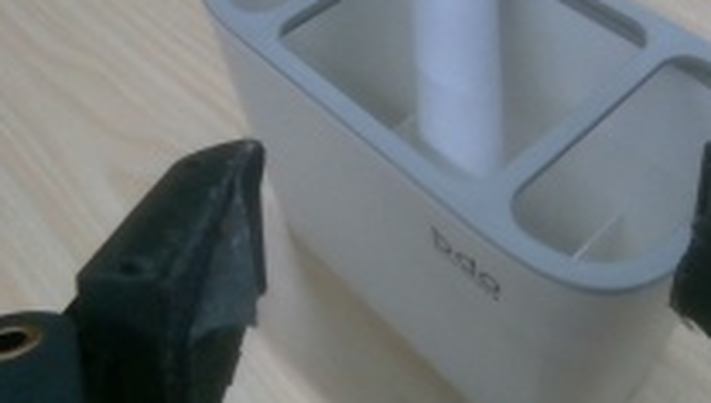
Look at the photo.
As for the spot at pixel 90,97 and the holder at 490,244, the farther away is the spot at pixel 90,97.
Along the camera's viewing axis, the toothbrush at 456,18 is 192 millimetres out.
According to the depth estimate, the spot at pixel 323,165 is 200 millimetres from the camera.
